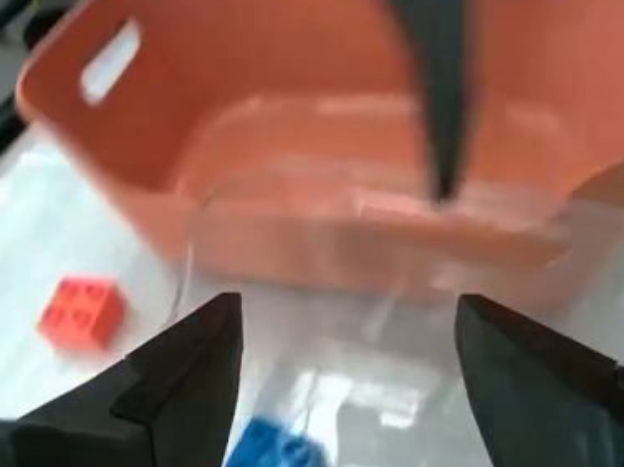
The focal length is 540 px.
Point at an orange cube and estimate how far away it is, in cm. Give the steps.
Pixel: (80, 310)
Opposite edges: (45, 304), (122, 324)
Size in pixels = √((122 - 45)² + (324 - 304)²) = 80 px
Real size ≈ 4.1 cm
Depth = focal length · real size / size in pixels = 540 · 4.1 / 80 = 27.7 cm
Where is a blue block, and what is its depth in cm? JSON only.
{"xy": [273, 464], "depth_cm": 20.9}
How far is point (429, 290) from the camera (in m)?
0.25
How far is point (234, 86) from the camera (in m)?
0.38
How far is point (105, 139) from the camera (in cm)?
28.9
